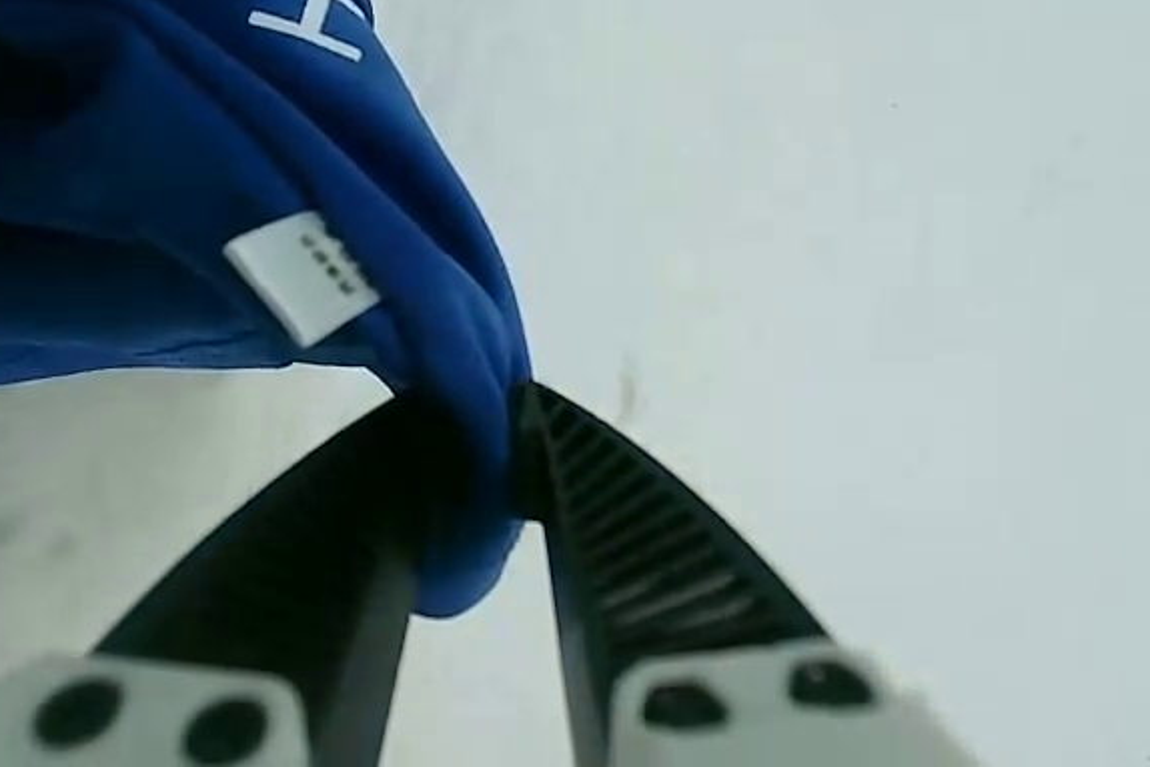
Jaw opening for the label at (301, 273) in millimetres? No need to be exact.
17 millimeters

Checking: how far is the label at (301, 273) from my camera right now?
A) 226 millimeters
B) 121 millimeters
B

